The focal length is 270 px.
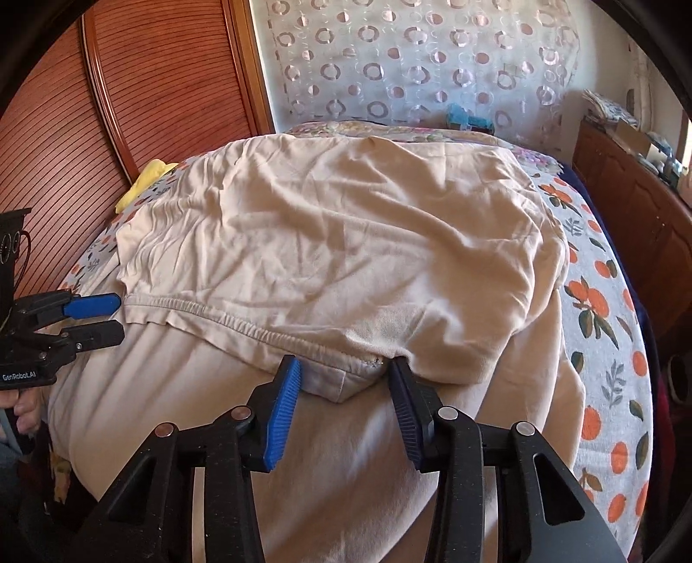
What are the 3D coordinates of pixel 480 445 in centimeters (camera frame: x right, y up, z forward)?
(3.8, -4.2, 6.2)

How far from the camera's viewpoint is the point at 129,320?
176 mm

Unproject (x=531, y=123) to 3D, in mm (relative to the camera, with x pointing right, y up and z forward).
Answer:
(1259, 1178, 1226)

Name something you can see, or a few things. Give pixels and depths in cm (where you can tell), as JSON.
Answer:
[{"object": "yellow cloth", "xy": [149, 180], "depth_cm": 59.1}, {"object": "waistband", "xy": [242, 323]}, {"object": "ribbed wooden headboard", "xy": [130, 100]}]

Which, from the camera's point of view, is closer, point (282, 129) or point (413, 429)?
point (413, 429)

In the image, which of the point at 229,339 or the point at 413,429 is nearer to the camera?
the point at 413,429

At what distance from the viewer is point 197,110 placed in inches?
31.53

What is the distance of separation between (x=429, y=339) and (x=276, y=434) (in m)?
0.080

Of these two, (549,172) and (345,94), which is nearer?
(549,172)

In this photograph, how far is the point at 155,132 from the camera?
669mm

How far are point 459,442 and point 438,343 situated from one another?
6.0 centimetres

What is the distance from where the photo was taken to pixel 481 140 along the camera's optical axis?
3.323 feet

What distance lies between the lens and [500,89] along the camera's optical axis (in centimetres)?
118.2

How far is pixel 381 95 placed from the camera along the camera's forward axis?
155.8cm

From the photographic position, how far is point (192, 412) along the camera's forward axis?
12.9 cm

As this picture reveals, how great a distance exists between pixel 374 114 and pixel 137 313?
208.8 cm

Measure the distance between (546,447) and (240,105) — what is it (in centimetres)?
147.3

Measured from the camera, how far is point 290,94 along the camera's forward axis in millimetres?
1713
